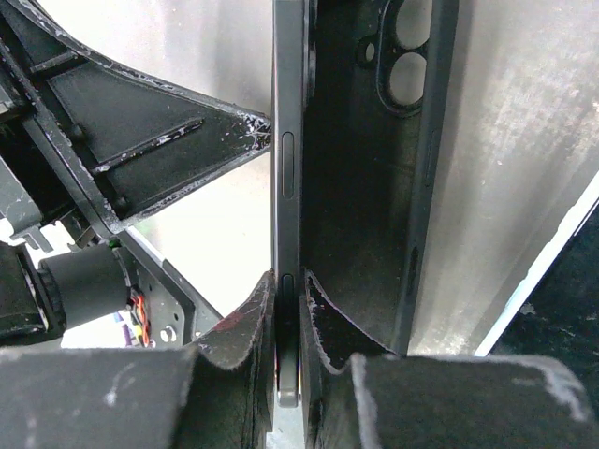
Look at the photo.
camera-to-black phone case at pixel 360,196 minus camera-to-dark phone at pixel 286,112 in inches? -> 1.8 in
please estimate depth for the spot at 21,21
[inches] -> 4.9 in
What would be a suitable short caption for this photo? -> A robot gripper holds a slim dark device edge-on beside a black case.
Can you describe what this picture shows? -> A close-up from above shows black gripper fingers pinching a thin dark phone-like object on its edge, with an open black case with round cutouts to its right and a black triangular mechanical part to its left, over a pale grey surface.
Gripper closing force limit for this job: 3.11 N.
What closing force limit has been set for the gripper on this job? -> The gripper's closing force limit is 3.11 N.
